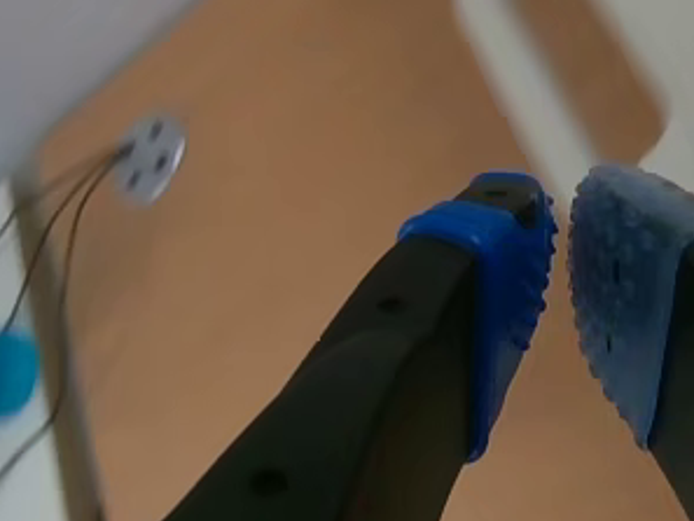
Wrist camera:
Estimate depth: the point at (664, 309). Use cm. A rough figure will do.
10
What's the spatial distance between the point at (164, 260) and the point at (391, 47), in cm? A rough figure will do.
23
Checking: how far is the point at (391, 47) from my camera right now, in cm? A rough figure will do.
61
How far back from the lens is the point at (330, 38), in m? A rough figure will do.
0.64
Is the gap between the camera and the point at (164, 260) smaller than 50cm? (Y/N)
N
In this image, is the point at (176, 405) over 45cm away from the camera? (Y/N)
Y
